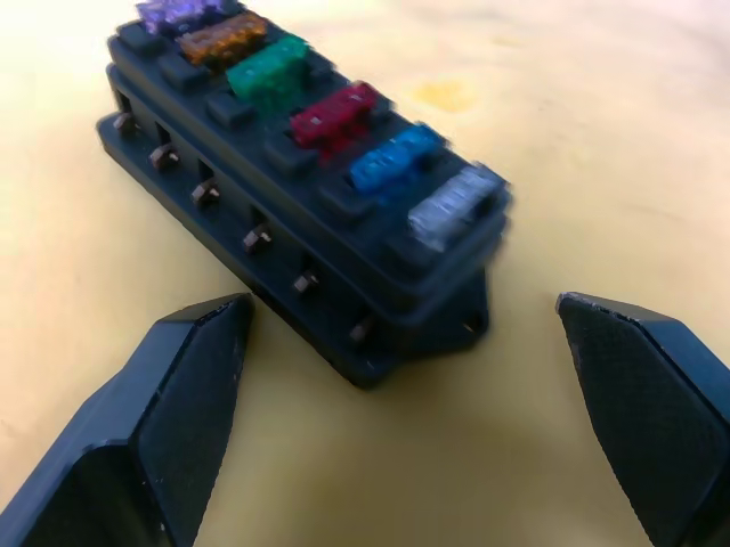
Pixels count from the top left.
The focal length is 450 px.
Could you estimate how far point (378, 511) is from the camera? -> 8.3 centimeters.
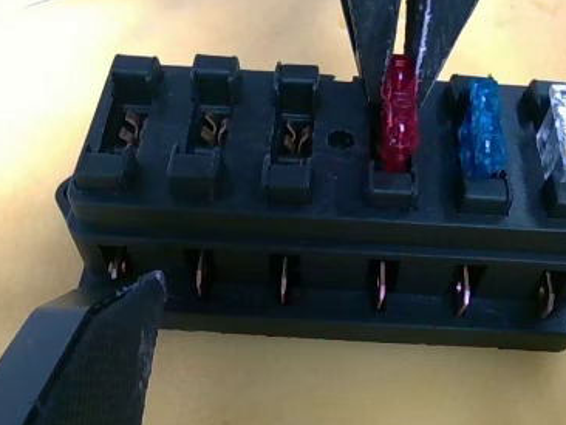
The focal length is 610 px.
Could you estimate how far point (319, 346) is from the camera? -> 11.9 centimeters.
